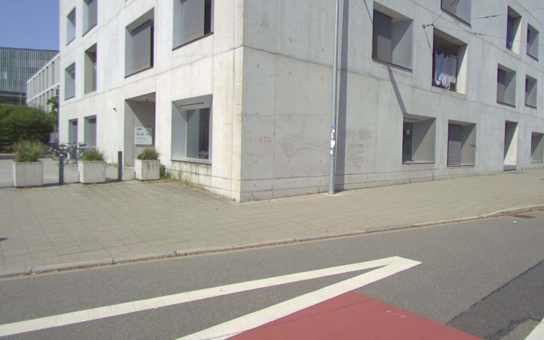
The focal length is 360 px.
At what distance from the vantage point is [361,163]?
1235 centimetres

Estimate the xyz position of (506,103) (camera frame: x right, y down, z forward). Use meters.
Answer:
(13.87, -3.79, 20.87)

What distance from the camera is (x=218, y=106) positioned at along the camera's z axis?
1003 centimetres

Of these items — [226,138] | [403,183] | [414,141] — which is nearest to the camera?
[226,138]

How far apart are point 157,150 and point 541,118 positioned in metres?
26.9

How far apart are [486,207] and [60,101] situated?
92.1 feet

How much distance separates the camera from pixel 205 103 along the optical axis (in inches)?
442

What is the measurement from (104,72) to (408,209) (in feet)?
52.4

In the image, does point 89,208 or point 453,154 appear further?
point 453,154

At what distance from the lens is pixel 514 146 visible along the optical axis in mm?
23022

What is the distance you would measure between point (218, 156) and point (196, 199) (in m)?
1.40

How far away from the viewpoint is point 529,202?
10.3 metres

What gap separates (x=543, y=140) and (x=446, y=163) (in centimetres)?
1623

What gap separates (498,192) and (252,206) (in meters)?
8.85

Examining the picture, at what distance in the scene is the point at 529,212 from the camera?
376 inches

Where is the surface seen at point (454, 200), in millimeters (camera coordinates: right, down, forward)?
(5311, 852, 10449)

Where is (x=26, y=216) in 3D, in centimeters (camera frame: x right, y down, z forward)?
(-461, 84, 711)

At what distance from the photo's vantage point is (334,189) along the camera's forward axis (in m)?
11.0

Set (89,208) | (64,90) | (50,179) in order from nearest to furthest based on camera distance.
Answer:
(89,208) < (50,179) < (64,90)

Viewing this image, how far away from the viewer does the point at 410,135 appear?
55.1 feet

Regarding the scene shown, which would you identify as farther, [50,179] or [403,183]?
[403,183]

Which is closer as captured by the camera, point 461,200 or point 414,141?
point 461,200

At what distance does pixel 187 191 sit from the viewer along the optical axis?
10238 millimetres
